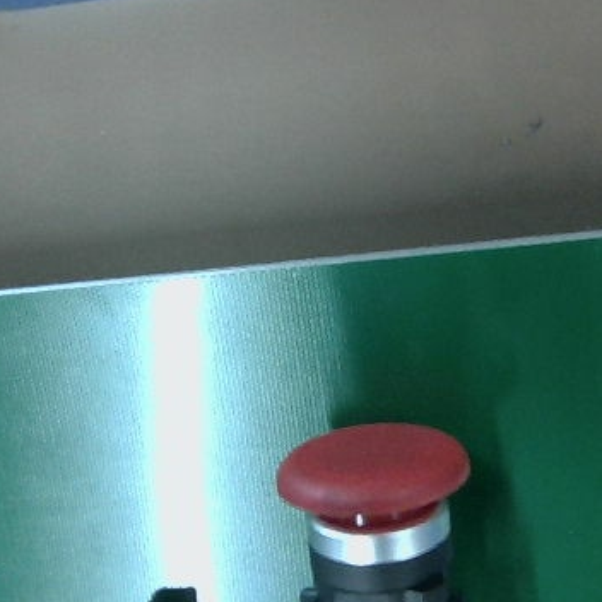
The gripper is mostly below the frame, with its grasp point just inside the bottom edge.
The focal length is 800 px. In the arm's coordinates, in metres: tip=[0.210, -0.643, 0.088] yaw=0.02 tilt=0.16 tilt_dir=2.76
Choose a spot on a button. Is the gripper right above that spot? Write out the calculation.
Button: pixel (377, 537)
Where the gripper would land: (436, 598)
Offset right in the image ~ -0.011 m
Offset up in the image ~ 0.013 m
Image right, in the arm's axes = (cos(yaw), sin(yaw)) = (cos(0.02), sin(0.02)) = (1.000, 0.020)
Image up, in the arm's axes = (-sin(yaw), cos(yaw)) = (-0.020, 1.000)
Move = offset right * image right + offset up * image up = -0.011 * (1.000, 0.020) + 0.013 * (-0.020, 1.000) = (-0.011, 0.013) m
Goal = tip + move = (0.210, -0.643) + (-0.011, 0.013) = (0.199, -0.630) m
Length of the move = sqrt((-0.011)**2 + 0.013**2) = 0.017 m
Lined up (within 0.02 m)? 0.017 < 0.02, so yes
